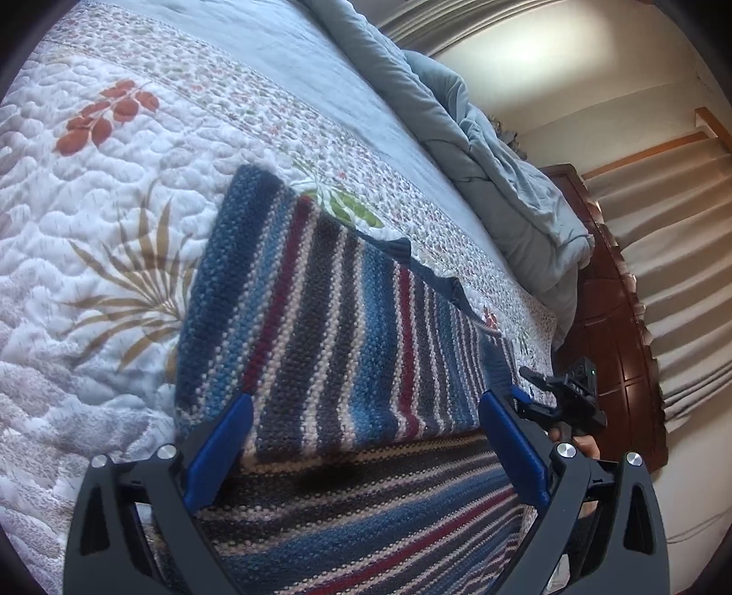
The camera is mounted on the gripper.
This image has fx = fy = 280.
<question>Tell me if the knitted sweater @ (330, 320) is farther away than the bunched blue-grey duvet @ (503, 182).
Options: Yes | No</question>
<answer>No</answer>
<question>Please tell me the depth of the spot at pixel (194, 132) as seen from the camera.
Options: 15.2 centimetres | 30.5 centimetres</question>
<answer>15.2 centimetres</answer>
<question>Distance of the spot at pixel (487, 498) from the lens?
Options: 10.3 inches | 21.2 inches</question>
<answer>10.3 inches</answer>
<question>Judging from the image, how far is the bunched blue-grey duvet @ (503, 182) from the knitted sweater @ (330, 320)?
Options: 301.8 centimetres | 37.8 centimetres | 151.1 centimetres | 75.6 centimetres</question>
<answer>75.6 centimetres</answer>
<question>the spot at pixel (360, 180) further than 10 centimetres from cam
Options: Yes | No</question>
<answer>Yes</answer>
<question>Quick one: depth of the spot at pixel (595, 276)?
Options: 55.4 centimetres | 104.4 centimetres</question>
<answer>104.4 centimetres</answer>
